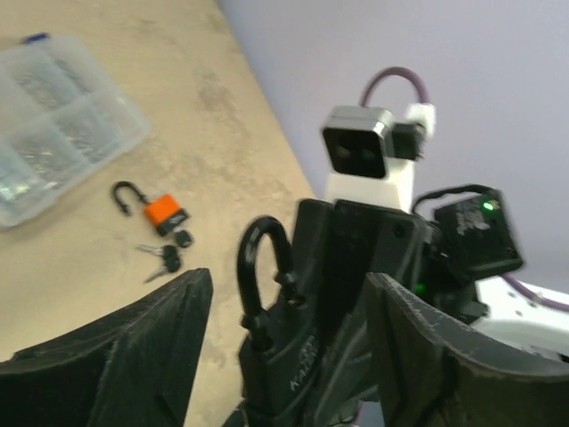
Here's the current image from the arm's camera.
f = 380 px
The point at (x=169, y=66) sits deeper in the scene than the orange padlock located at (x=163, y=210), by 127 mm.
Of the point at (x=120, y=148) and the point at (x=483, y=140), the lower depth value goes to the point at (x=120, y=148).
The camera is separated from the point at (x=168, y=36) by 632 mm.
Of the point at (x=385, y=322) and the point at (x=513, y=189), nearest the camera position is the point at (x=385, y=322).
